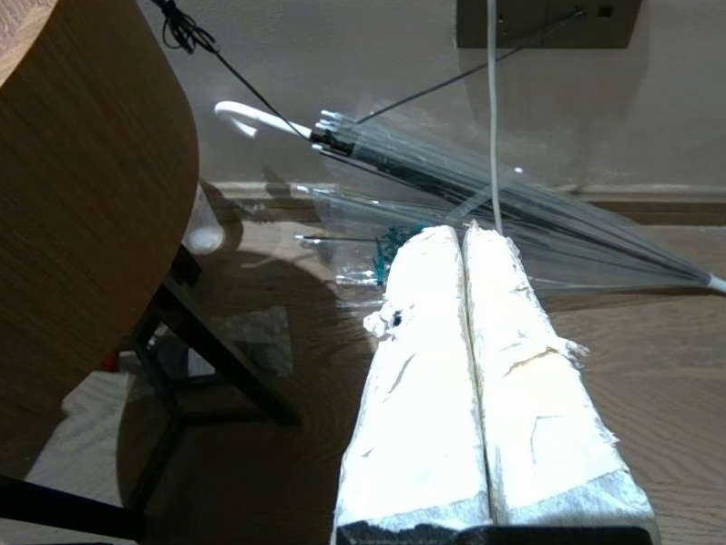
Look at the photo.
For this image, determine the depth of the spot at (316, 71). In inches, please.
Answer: 26.2 in
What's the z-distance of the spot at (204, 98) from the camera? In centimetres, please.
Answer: 72.3 cm
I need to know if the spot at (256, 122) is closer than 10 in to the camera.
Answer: no
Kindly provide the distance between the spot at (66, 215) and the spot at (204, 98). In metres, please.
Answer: 0.470 m
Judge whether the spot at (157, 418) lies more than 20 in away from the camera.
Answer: yes
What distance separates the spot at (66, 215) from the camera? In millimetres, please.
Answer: 292 mm
